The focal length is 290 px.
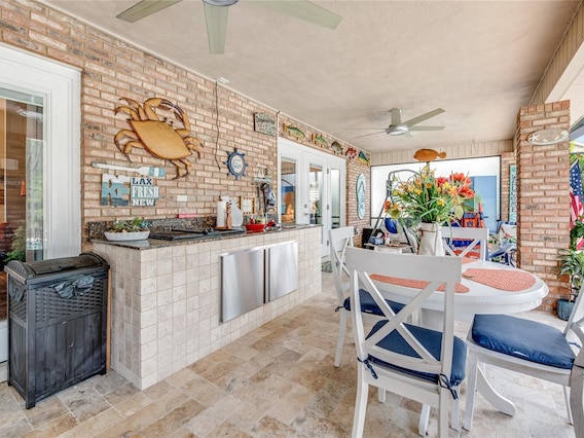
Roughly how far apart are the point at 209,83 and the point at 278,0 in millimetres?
1872

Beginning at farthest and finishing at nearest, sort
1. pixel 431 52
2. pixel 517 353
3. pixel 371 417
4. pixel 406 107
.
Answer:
pixel 406 107 → pixel 431 52 → pixel 371 417 → pixel 517 353

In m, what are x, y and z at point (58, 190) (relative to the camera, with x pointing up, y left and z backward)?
(0.21, 1.73, -2.23)

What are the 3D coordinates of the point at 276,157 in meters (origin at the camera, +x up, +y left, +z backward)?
(0.91, 0.23, -4.29)

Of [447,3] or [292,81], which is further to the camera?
[292,81]

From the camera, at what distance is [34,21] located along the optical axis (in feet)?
6.84

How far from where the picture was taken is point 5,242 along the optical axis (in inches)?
84.7

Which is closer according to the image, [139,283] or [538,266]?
[139,283]

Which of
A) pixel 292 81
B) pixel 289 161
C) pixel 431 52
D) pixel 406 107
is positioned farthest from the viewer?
pixel 289 161

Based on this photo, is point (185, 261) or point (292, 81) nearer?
point (185, 261)

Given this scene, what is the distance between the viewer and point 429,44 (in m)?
2.51

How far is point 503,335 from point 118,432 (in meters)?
2.02

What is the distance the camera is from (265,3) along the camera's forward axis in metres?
1.63

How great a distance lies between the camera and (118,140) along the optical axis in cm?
248

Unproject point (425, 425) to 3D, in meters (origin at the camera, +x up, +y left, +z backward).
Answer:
(-1.04, -0.67, -1.41)

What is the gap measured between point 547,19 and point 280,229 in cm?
285

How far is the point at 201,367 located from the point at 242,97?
3050mm

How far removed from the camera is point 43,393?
177 cm

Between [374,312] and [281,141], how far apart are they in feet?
10.6

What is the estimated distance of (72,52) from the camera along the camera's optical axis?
7.37 feet

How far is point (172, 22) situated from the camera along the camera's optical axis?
2265mm

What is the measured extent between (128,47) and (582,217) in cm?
505

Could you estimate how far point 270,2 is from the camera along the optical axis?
162 cm
